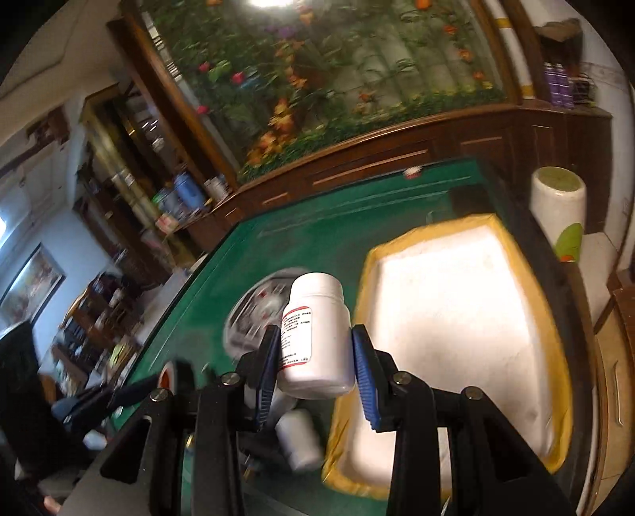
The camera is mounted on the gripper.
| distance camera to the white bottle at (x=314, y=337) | 101 mm |
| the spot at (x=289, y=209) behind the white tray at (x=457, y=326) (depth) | 499 mm |
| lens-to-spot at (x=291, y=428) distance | 197 mm |
